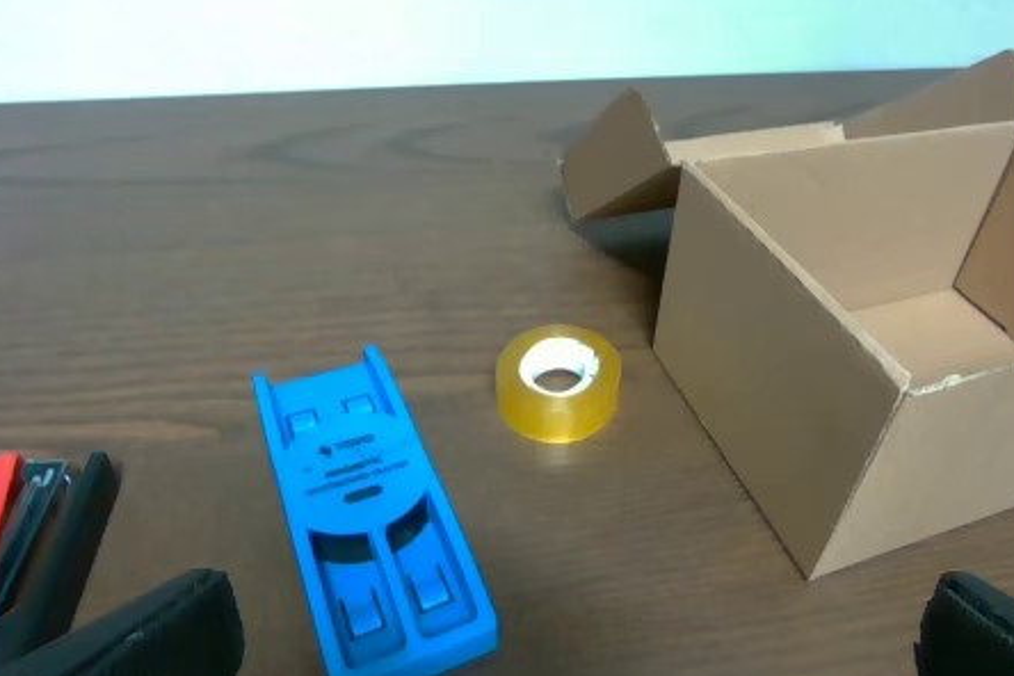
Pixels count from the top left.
The real width of the yellow tape roll is roughly 0.053 m.
The distance between the camera and the blue magnetic whiteboard duster comes out to 0.230 m.
In camera coordinates, the yellow tape roll has a depth of 0.308 m.
